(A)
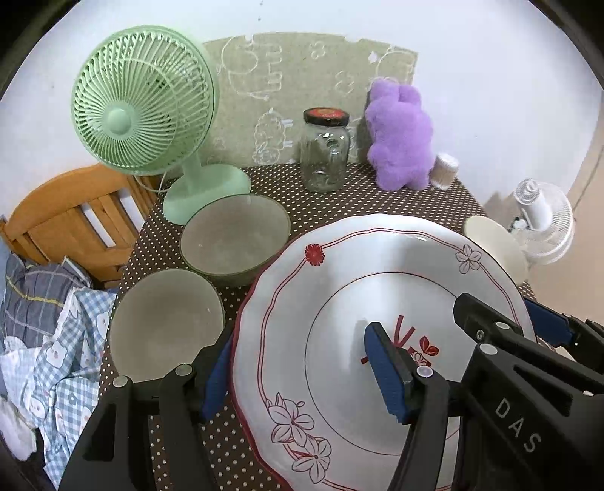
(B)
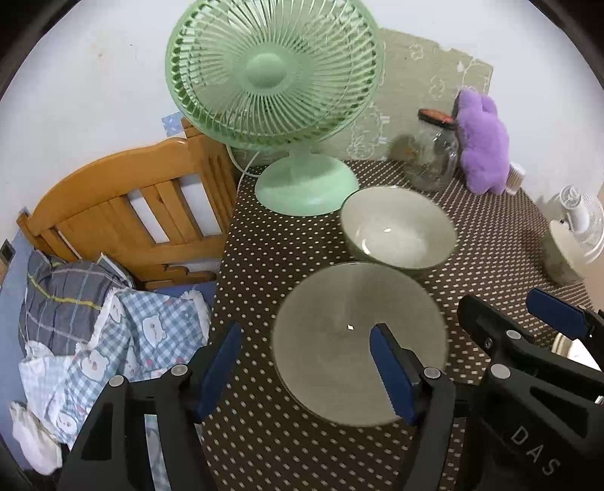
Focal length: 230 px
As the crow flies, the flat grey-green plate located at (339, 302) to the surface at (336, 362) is 49 mm.
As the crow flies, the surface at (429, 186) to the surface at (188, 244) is 576 mm.
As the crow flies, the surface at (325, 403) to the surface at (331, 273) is 98 mm.
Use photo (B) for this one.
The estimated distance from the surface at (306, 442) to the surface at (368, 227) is 230 mm.
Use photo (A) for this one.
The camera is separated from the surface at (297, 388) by 99 mm.
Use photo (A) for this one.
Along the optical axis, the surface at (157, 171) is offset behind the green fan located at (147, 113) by 92 mm.
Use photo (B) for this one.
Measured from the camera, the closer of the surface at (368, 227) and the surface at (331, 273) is the surface at (331, 273).
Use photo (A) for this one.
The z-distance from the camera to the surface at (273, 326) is 107 mm.
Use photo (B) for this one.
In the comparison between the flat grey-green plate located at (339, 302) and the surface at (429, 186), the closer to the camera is the flat grey-green plate located at (339, 302).
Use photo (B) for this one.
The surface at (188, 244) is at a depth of 565 mm.
